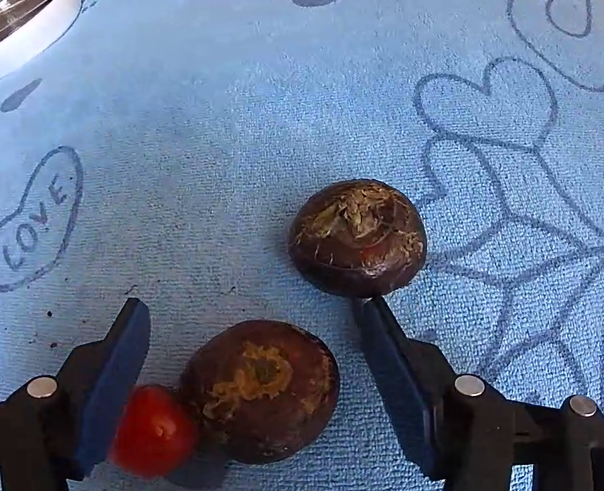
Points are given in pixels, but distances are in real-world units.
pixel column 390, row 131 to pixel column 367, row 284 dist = 7.8 centimeters
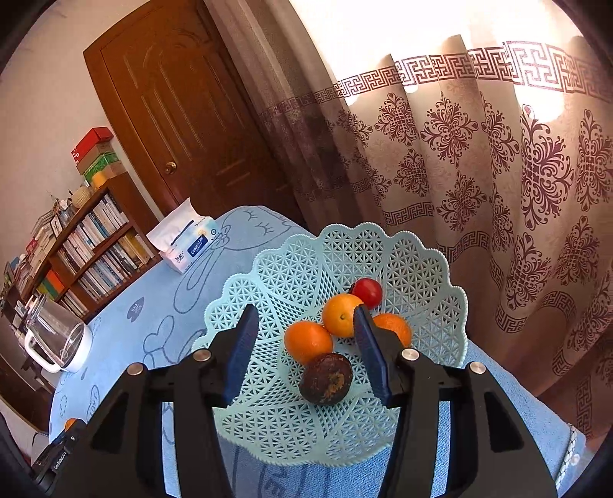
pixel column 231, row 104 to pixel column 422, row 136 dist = 113.2 centimeters
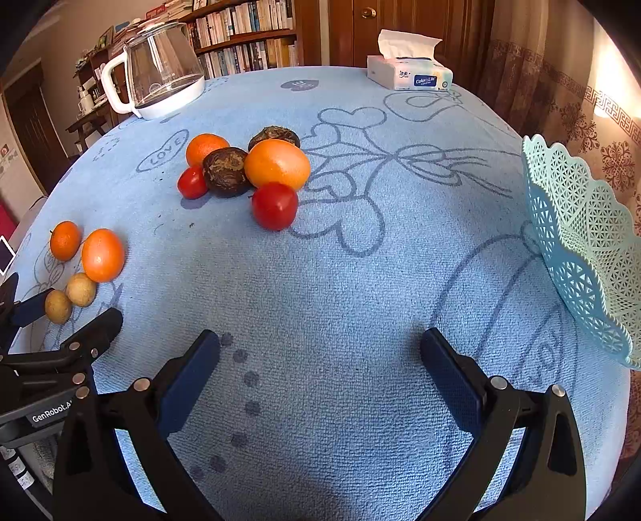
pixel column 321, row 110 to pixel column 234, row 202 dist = 17.1 centimeters
